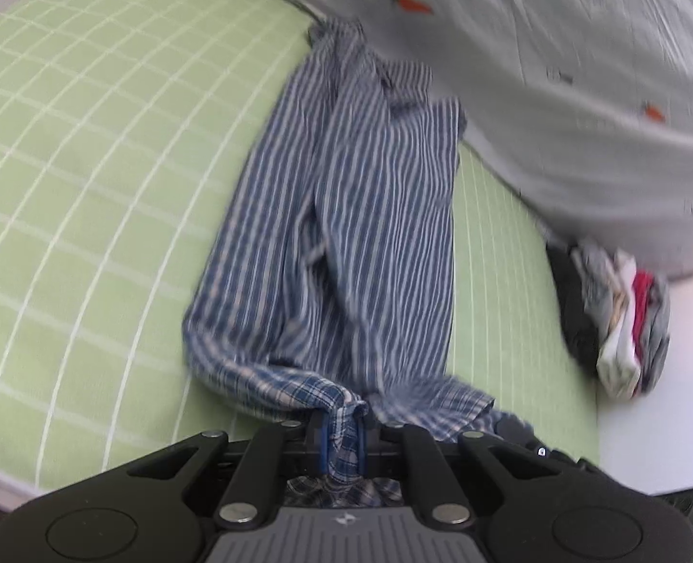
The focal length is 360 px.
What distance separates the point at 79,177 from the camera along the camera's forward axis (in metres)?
0.176

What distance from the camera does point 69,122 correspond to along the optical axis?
0.178 m

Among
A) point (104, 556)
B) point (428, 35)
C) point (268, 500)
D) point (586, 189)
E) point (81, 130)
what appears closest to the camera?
point (104, 556)

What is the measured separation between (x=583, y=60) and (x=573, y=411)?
2.142 feet

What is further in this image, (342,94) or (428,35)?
(428,35)

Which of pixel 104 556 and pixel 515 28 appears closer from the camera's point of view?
pixel 104 556

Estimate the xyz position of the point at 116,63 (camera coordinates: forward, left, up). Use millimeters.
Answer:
(213, 188, 187)

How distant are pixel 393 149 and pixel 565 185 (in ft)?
1.814

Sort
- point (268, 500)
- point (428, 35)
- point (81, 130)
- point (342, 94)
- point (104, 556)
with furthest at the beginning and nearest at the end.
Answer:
point (428, 35) → point (342, 94) → point (81, 130) → point (268, 500) → point (104, 556)

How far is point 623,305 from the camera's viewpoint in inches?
24.76

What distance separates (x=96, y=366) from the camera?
0.154 meters

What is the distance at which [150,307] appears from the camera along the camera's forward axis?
186 millimetres

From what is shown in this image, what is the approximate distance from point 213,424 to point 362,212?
0.184 metres

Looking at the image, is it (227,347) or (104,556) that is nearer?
(104,556)

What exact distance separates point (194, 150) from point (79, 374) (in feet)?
0.570

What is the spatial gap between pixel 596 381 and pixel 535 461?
940mm

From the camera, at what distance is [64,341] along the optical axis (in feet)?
0.479

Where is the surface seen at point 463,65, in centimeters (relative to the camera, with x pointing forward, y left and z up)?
(50.9, -19.4, 37.1)

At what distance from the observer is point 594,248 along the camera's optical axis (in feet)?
2.356

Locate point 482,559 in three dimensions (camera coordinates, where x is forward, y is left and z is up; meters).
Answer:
(0.041, -0.022, -0.043)

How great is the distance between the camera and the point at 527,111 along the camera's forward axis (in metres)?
0.553

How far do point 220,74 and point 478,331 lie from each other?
15.54 inches

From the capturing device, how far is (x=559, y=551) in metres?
0.039
